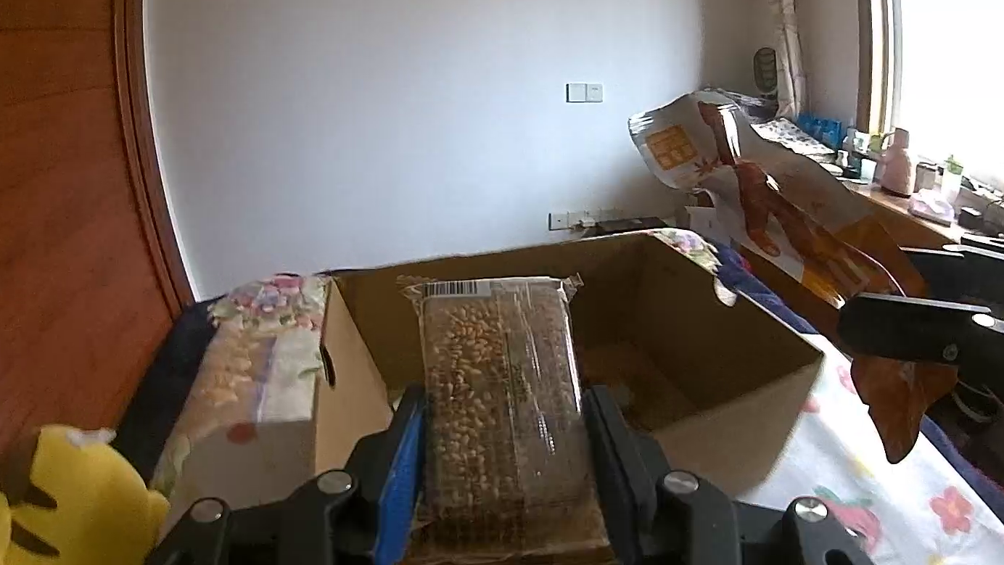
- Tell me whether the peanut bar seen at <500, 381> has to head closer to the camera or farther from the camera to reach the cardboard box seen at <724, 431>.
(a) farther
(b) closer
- a
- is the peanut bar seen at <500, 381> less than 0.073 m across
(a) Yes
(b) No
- a
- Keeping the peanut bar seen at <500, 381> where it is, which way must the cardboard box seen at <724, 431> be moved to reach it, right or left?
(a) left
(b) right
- a
